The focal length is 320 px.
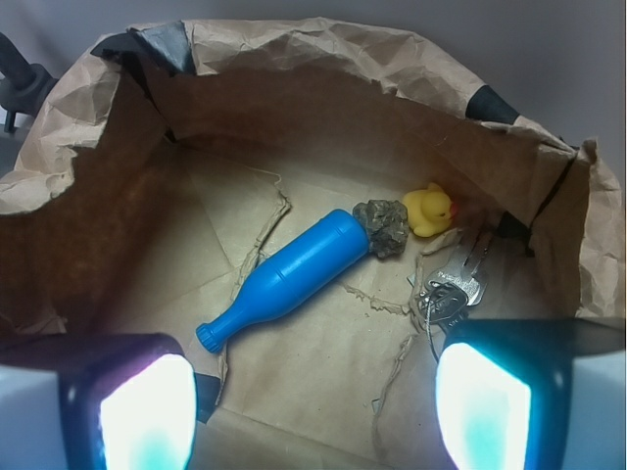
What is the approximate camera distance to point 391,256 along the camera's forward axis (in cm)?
20.9

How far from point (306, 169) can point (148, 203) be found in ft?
0.365

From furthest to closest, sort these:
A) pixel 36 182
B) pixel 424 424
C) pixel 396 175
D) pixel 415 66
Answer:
pixel 396 175
pixel 424 424
pixel 415 66
pixel 36 182

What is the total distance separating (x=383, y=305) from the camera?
19.9 cm

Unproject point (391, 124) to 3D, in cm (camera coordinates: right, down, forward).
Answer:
(5.6, -6.9, 19.2)

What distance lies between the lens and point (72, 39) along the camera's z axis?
22.7 cm

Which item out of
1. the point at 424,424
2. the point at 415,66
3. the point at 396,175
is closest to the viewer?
the point at 415,66

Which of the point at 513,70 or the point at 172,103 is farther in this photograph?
the point at 172,103

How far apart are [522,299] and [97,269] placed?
0.260m

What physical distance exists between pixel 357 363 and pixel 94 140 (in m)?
0.173

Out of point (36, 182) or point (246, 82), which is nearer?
point (36, 182)

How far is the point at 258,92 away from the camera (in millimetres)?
184

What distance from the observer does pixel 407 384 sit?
0.184 m

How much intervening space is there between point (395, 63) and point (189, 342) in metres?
0.184

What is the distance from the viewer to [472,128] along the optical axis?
0.433 feet

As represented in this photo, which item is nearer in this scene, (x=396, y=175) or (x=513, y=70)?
(x=513, y=70)

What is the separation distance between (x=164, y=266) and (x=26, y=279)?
86 mm

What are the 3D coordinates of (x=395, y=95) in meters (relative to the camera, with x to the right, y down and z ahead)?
(0.047, -0.070, 0.153)

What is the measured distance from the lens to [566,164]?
10.3 cm

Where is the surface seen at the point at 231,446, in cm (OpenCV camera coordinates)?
(-3.7, 11.5, 17.4)

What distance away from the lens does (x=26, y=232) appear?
0.392ft

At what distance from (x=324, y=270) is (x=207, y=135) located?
0.420 feet

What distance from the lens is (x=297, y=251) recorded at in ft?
0.596
